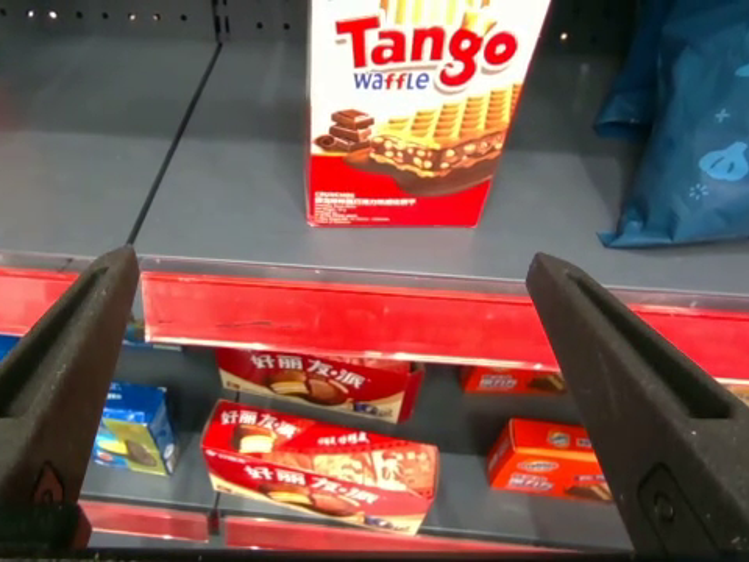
**Question:** Guess how far the red carton seen at (350, 475) is from the lens. Report lengths in centimetres. Just the number.
**Answer:** 50.7

**Question:** camera to the glossy rectangular wafer box seen at (362, 387) distance pls
Report lengths in centimetres. Just the number.
**Answer:** 61.9

**Question:** What is the longest measurement of the red carton seen at (350, 475) in centimetres? Just the number.
**Answer:** 23.9

